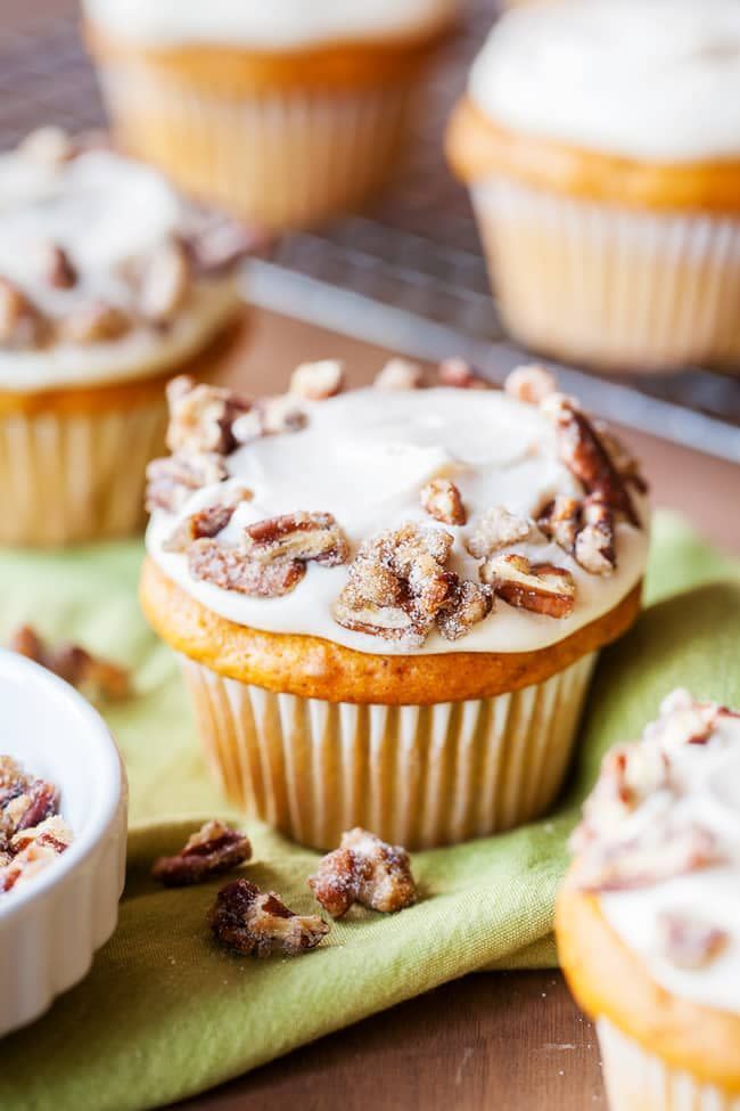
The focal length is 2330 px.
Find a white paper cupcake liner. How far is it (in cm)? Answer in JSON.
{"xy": [391, 759], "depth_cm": 34.6}
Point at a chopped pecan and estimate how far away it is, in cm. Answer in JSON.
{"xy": [262, 922], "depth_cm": 31.4}
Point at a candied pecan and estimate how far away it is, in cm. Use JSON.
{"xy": [588, 456], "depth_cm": 34.9}
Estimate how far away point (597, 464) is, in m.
0.350
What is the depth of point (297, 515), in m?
0.330
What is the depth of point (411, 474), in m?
0.340
